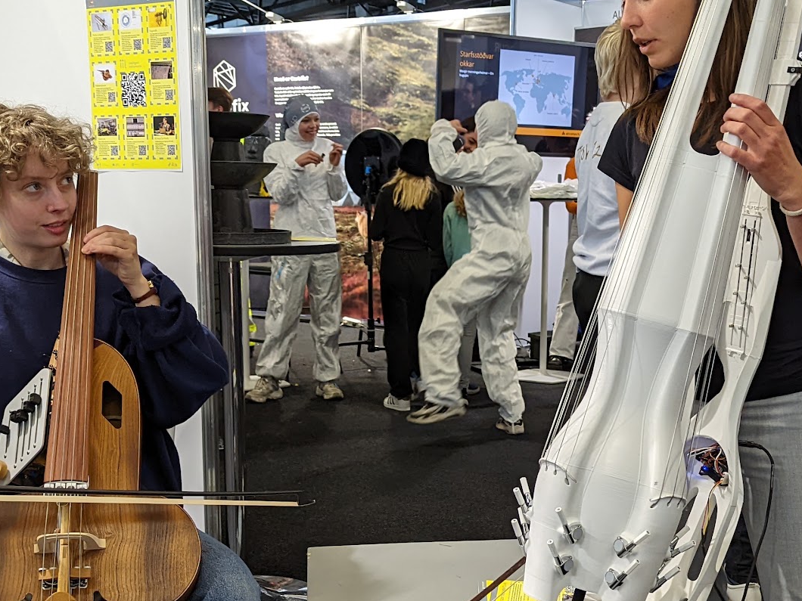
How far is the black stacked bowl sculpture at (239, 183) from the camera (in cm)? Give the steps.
Opposite edges: (246, 112), (250, 244)
Physical size ≈ 32.7 cm
Size in pixels = √((250 - 246)² + (244 - 112)²) = 132 px
Focal length ≈ 1030 px
Distance from the camera = focal length · physical size / size in pixels = 1030 · 32.7 / 132 = 255.2 cm
